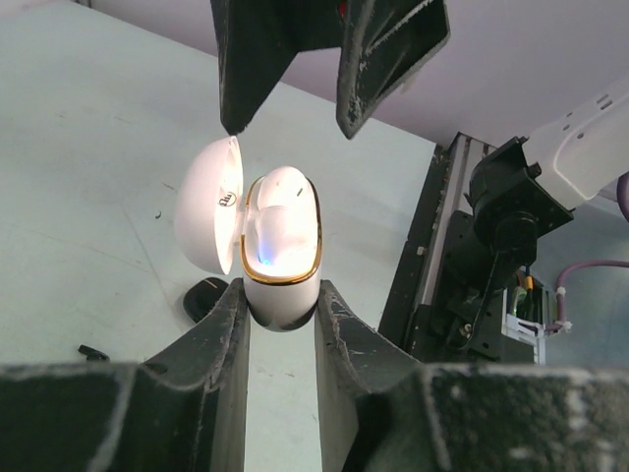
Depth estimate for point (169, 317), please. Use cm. Point (169, 317) sits about 36.0 cm away.
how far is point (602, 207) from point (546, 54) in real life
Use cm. It's about 24.1 cm.
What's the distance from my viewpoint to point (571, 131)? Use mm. Its depth is about 334 mm.
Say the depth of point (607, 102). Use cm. Looks like 31.9 cm.
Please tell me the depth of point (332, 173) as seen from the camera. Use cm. That's 55.4 cm.
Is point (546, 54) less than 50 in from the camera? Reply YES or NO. YES
